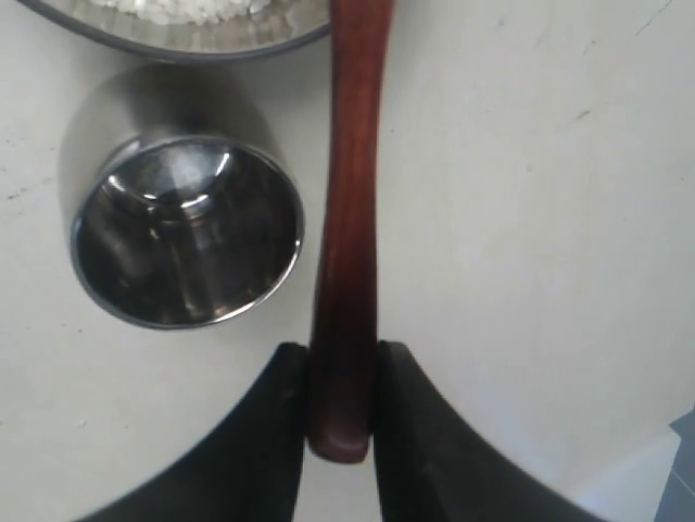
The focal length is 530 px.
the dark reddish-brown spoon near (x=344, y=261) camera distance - 10.4 centimetres
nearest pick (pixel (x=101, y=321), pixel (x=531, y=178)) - Pixel (x=101, y=321)
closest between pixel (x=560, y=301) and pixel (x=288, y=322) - Pixel (x=288, y=322)
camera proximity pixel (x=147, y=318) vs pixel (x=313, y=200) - Pixel (x=147, y=318)
